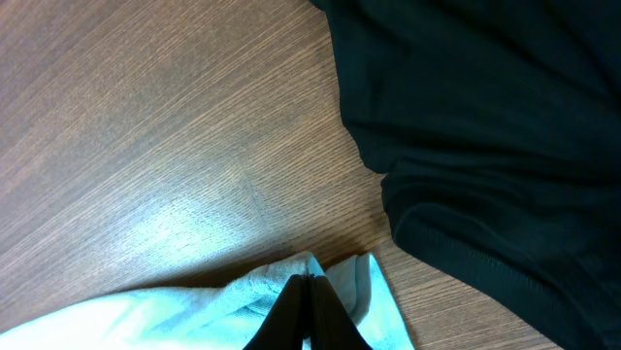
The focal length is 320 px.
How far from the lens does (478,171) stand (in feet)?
0.532

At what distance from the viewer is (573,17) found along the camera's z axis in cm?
15.4

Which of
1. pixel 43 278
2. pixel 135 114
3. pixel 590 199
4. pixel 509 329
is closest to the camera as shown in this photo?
pixel 590 199

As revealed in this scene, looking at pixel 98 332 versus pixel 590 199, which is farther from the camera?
pixel 98 332

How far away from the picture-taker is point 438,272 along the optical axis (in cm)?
18.9

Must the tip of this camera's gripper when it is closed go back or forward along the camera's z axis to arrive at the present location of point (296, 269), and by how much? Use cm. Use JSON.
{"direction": "forward", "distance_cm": 8.8}

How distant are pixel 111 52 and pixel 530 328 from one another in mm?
366

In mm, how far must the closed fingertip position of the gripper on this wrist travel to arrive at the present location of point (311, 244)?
121

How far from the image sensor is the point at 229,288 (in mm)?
213

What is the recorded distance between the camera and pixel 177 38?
9.81 inches

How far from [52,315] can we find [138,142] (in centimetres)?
20.0

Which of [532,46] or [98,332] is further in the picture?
[98,332]

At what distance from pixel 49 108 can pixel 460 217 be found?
14.43 inches

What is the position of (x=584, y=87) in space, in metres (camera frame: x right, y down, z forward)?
(0.135, -0.042, 0.152)

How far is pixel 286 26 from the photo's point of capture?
21.8 cm

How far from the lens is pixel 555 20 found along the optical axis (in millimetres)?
156

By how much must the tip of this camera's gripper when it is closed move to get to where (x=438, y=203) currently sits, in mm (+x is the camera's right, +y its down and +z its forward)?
(66, -20, 62)

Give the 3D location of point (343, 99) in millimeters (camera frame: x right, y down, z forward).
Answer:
(22, -46, 195)

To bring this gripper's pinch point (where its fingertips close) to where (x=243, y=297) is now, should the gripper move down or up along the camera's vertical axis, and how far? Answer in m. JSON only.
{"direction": "down", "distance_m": 0.045}

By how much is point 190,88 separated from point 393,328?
8.78 inches

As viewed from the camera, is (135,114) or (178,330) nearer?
(178,330)

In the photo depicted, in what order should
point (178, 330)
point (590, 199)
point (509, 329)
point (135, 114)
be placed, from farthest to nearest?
point (135, 114) > point (178, 330) > point (509, 329) > point (590, 199)

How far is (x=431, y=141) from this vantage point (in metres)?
0.179

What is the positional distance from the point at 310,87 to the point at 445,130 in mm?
90

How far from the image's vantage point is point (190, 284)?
250 millimetres

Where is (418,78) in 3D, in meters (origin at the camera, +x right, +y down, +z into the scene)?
(0.065, -0.056, 0.184)

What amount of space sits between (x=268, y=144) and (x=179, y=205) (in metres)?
0.092
